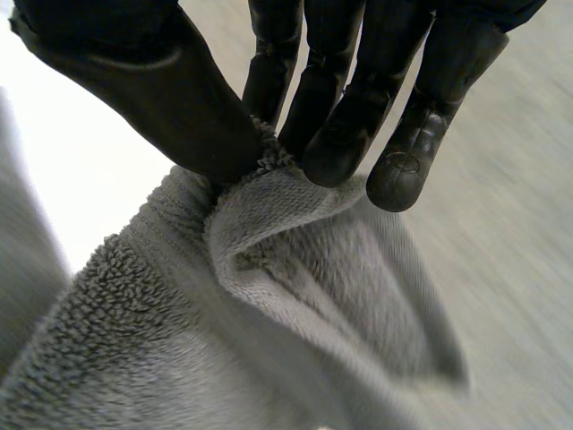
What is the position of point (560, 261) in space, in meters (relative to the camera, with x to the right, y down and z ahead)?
(0.378, 0.067, 0.476)

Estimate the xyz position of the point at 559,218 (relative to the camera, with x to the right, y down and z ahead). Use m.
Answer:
(0.379, 0.008, 0.480)

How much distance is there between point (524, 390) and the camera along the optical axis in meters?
0.482

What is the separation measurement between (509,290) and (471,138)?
0.227m

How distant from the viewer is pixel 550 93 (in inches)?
19.36

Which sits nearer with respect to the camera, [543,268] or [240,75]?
[543,268]

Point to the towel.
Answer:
(269, 340)

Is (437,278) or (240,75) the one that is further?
(240,75)

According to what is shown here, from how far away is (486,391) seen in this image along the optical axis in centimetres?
49.8

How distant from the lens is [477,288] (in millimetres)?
510

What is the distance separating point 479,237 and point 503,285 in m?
0.073

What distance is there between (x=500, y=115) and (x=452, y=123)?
6.4 cm

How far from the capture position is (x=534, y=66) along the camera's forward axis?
1.641 feet

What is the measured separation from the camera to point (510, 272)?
0.496 m

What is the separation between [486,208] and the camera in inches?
20.15

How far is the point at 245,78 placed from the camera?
67.0 cm

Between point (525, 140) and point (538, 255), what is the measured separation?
0.164 m

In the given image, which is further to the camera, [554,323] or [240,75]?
[240,75]
